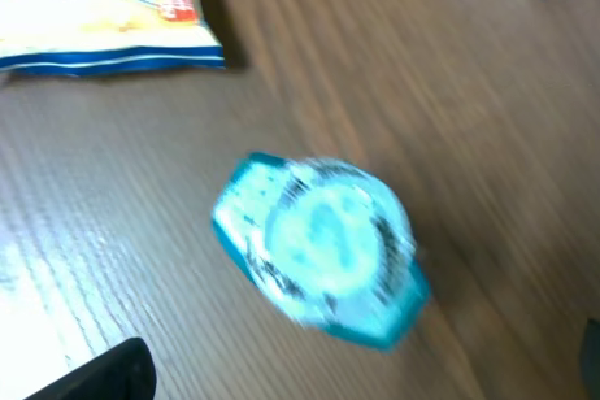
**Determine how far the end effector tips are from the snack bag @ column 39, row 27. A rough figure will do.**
About 23cm from the snack bag @ column 39, row 27.

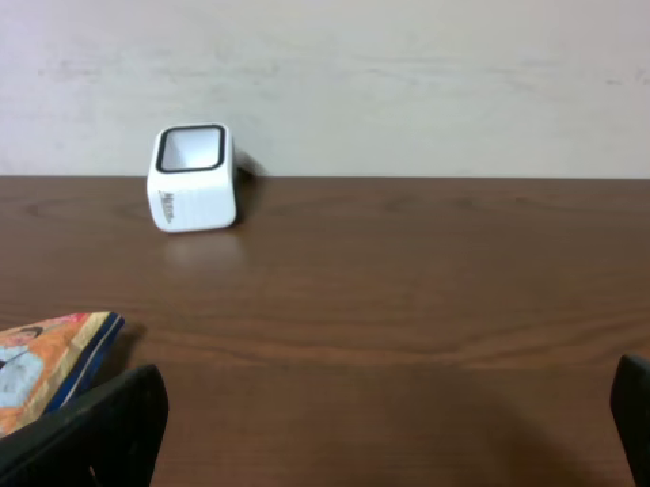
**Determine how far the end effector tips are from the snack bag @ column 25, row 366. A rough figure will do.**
About 26cm from the snack bag @ column 25, row 366.

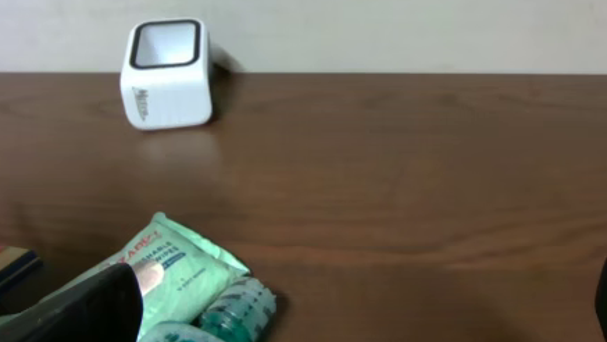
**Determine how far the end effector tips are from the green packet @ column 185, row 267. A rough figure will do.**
About 22cm from the green packet @ column 185, row 267.

